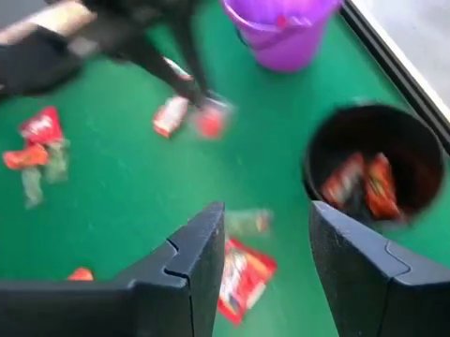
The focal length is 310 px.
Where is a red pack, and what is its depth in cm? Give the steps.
Position in the image: (250, 268)
Endpoints: (222, 313), (253, 251)
Size in the image = sqrt((253 - 222)**2 + (313 - 251)**2) = 69 px
True size ~ 8.9 cm
Distance = focal length * true size / size in the image = 310 * 8.9 / 69 = 40.0 cm
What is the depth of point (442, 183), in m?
0.311
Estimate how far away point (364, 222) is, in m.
0.416
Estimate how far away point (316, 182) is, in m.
0.428
